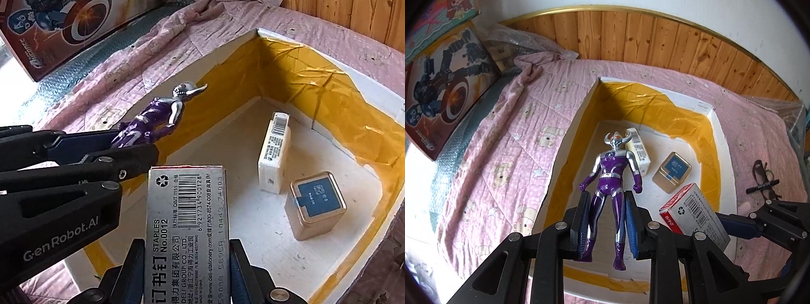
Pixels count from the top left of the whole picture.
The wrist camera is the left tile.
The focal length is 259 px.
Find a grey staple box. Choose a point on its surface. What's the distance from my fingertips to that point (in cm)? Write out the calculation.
Where the fingertips would meet: pixel (188, 250), depth: about 12.9 cm
Grey staple box: pixel (186, 239), depth: about 11.1 cm
Ahead = object depth - fingertip depth = 11.1 - 12.9 = -1.8 cm
Right of the fingertips: about -0.1 cm
Down from the fingertips: about -1.0 cm
Distance = sqrt(ahead^2 + right^2 + down^2) = sqrt((-1.8)^2 + (-0.1)^2 + (-1.0)^2) = 2.1 cm
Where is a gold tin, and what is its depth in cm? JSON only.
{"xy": [316, 208], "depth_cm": 21.4}
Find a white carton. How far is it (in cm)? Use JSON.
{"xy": [274, 159], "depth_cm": 24.5}
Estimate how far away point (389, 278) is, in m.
0.199
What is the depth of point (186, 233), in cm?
11.2
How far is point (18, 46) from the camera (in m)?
0.475
